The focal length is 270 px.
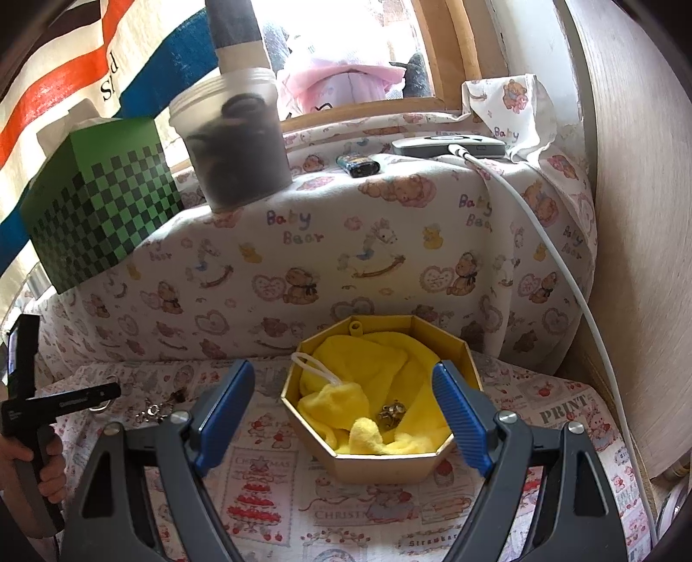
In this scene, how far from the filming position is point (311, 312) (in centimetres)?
22.4

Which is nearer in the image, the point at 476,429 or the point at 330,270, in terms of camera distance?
the point at 476,429

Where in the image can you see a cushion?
(346, 242)

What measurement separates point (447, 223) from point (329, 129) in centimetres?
16.1

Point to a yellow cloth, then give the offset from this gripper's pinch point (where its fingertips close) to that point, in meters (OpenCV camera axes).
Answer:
[368, 372], offset (0.016, 0.022, 0.058)

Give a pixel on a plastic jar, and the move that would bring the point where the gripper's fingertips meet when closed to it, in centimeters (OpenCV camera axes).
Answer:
[236, 138], offset (-8.1, -14.9, 3.1)

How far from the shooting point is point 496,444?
61mm

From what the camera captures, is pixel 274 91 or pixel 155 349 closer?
pixel 274 91

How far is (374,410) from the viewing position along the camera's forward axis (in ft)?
0.532

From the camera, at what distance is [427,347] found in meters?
0.200

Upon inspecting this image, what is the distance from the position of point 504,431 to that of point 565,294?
0.226m

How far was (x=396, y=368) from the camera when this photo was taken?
0.188 metres

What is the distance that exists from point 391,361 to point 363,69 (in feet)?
1.179

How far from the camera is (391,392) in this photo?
0.176 meters

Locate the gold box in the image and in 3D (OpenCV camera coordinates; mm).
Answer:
(381, 469), at (19, 93, 115)

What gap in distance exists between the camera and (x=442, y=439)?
12.7 cm

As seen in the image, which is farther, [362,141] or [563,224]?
[362,141]

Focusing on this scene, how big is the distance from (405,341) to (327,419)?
0.092 m

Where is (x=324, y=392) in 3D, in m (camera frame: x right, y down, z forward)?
(-0.011, 0.057, 0.141)

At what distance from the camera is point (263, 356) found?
0.256 meters

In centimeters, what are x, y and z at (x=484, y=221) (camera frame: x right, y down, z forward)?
(10.4, -5.2, 17.3)

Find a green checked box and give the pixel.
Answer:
(100, 212)
